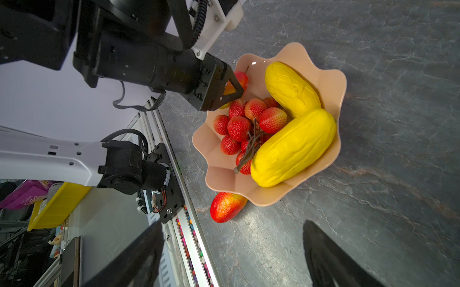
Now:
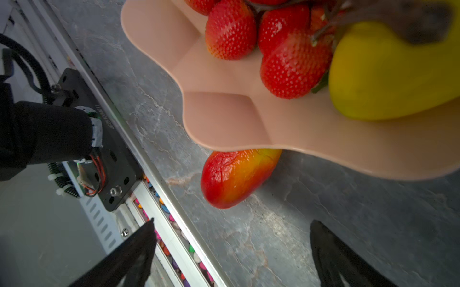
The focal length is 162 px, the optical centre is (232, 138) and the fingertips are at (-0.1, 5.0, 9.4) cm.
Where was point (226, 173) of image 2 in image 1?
[220, 203]
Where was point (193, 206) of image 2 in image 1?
[206, 225]
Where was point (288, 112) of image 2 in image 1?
[245, 179]
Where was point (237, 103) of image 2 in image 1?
[228, 173]
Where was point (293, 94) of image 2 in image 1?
[245, 173]
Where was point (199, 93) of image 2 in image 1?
[215, 167]
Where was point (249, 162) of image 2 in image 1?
[229, 199]
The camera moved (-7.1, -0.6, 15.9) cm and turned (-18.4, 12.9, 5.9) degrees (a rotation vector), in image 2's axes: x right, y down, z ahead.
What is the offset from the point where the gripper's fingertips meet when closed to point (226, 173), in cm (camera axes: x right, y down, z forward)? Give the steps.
Same point in image 1: (220, 203)
Lens distortion: small
With the camera's turn undone = (220, 203) rotated by (18.4, -12.9, -5.9) degrees = (188, 152)
Parallax in x = 188 − 226 = -38 px
Pixels from centre = 188 − 232 = -44 px
Depth = (focal length × move right − pixels from centre × move ahead) ÷ parallax = (162 × (-7.1) − (-44) × 15.9) ÷ (-38) = (-1150.2 − (-699.6)) ÷ (-38) = -450.6 ÷ (-38) = 11.9 cm
Right of the camera ≈ -0.4 cm
Down from the camera ≈ 2.4 cm
From the fingertips = (right, down, depth) − fingertips = (-0.4, 2.4, 11.9) − (-0.1, 5.0, 9.4) = (-0.3, -2.6, 2.5) cm
Between the fingers? no
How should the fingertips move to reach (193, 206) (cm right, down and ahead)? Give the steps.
Same point in image 1: (206, 225)
Lens distortion: small, but non-square pixels can throw off triangulation
Depth ≈ 17.4 cm
Right of the camera ≈ -4.2 cm
Down from the camera ≈ 6.9 cm
From the fingertips = (right, down, depth) − fingertips = (-4.2, 6.9, 17.4) − (-0.1, 5.0, 9.4) = (-4.1, 1.9, 8.0) cm
Between the fingers? no
